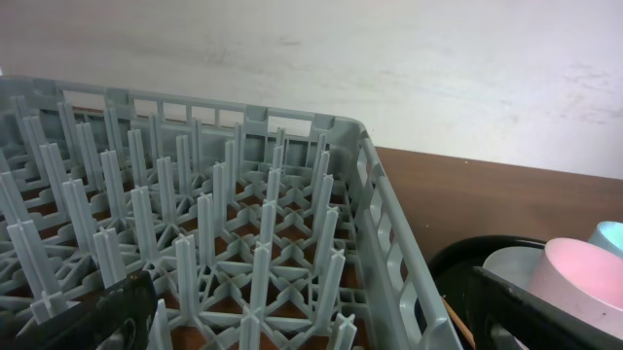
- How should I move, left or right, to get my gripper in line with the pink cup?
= right
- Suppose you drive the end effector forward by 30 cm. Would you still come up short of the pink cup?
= No.
